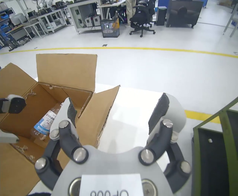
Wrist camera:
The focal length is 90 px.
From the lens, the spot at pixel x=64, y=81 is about 327 mm away.
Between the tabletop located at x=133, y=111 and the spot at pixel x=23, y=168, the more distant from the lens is the tabletop located at x=133, y=111.
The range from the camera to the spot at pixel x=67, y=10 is 4031 mm.
